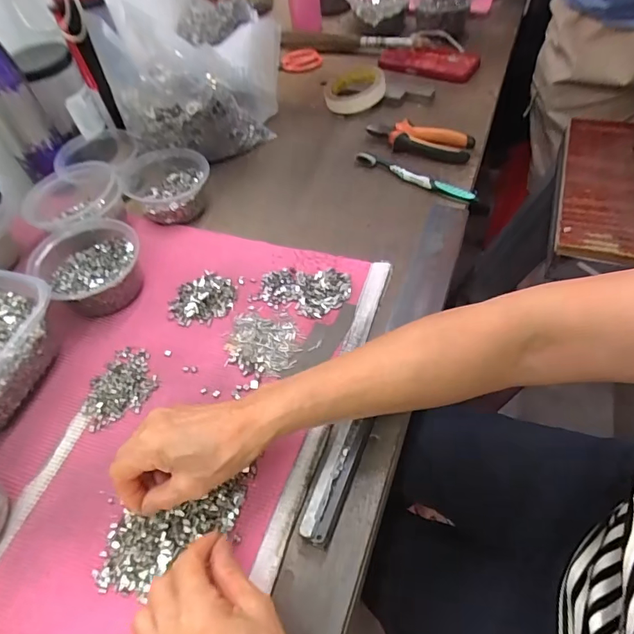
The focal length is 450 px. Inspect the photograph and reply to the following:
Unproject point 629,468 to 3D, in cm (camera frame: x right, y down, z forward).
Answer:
(32.8, 15.9, 46.5)

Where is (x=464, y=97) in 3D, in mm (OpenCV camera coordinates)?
(247, -365, 753)

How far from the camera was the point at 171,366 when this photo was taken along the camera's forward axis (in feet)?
1.51

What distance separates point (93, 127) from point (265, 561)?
0.64 meters

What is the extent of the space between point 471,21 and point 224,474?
945 mm

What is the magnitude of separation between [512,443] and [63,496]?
47.4 centimetres

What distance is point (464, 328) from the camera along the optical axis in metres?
0.33

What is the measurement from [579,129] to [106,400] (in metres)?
0.76

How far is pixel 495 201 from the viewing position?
1478 mm

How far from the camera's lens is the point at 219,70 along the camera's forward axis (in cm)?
69.5

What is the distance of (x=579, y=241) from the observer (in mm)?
565

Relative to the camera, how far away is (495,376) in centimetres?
34.8

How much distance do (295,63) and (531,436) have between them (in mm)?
757

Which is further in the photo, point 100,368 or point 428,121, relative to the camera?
point 428,121

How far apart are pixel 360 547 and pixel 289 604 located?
69 millimetres

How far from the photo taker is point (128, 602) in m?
0.34

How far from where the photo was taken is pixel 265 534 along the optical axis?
357mm

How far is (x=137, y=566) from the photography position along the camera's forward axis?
34.8cm

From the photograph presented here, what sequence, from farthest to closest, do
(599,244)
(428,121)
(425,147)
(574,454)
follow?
(428,121) > (425,147) > (599,244) > (574,454)

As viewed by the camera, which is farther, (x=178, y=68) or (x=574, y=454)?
(x=178, y=68)

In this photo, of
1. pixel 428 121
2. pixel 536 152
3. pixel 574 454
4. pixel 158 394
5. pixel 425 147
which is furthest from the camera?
pixel 536 152

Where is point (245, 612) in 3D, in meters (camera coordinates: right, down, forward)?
(-0.045, 0.187, 0.281)

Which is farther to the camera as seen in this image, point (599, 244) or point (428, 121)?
point (428, 121)
